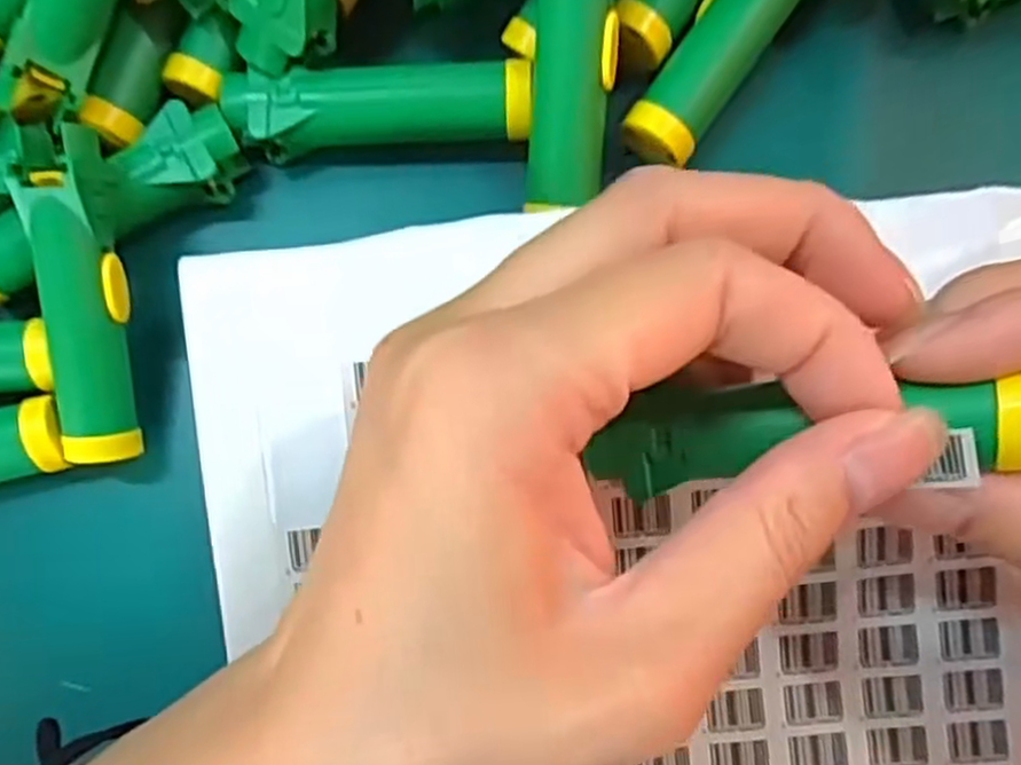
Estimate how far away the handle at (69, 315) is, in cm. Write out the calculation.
Edge pixels: (63, 127), (127, 462)
Real span ≈ 8.6 cm
Span in the image = √((127 − 63)² + (462 − 127)²) = 341 px
Focal length ≈ 860 px
Distance from the camera = focal length × real span ÷ span in the image = 860 × 8.6 ÷ 341 = 21.7 cm
